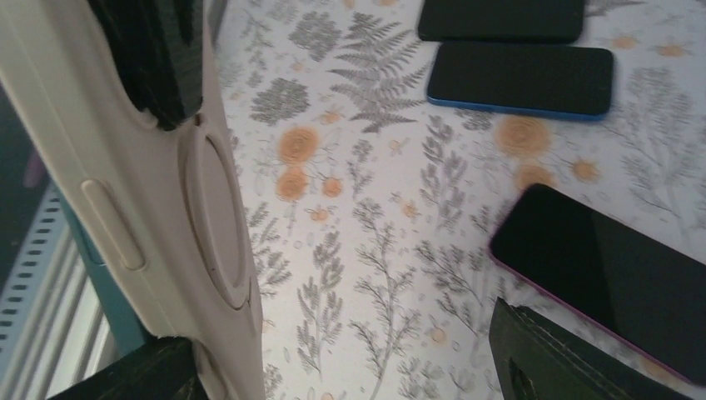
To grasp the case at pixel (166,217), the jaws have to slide left.
